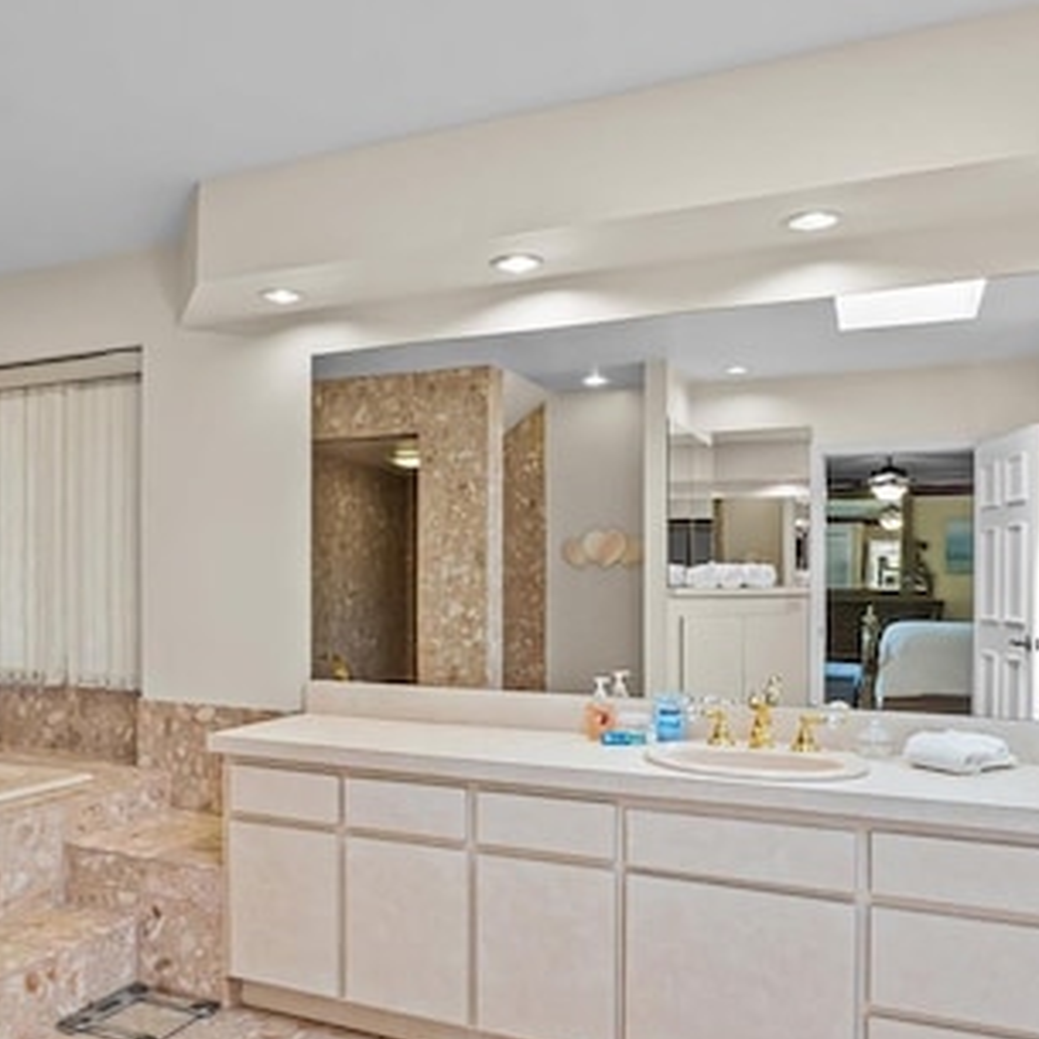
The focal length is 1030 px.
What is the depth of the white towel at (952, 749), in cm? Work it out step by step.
Edge pixels: (904, 747), (1017, 760)
True size ≈ 27.7 cm
Apparent size = √((1017 − 904)² + (760 − 747)²) = 114 px
Distance = focal length × true size ÷ apparent size = 1030 × 27.7 ÷ 114 = 250.3 cm
